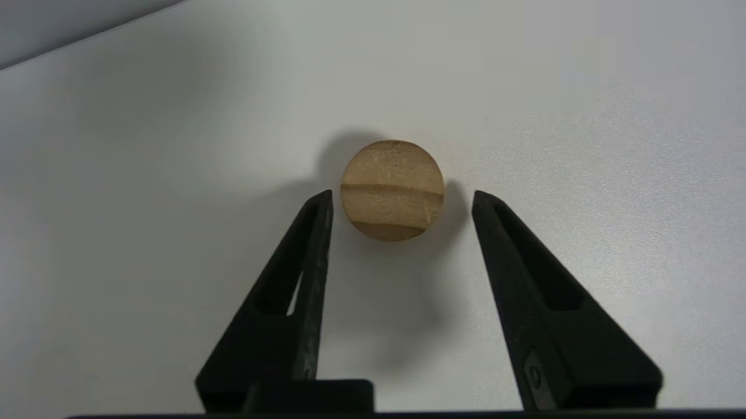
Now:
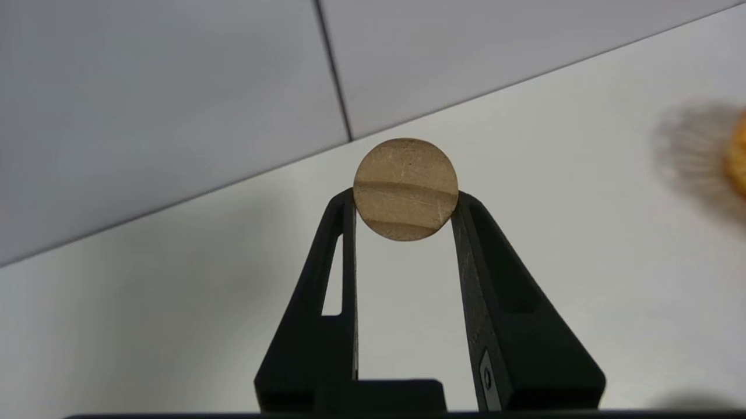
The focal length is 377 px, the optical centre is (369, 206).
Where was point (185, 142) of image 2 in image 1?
out of view
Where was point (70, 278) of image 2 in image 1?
out of view
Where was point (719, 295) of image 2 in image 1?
out of view
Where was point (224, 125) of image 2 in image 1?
out of view
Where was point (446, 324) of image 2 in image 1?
hidden
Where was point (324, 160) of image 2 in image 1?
out of view
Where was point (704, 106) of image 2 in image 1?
out of view
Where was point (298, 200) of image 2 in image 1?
[258, 85]
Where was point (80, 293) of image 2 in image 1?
out of view
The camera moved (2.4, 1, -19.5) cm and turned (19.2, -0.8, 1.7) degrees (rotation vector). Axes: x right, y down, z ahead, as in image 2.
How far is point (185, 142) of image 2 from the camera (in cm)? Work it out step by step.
In image 1: out of view, so can't triangulate
Depth ≈ 27.9 cm
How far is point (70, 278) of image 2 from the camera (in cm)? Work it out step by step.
In image 1: out of view, so can't triangulate
Depth ≈ 34.1 cm
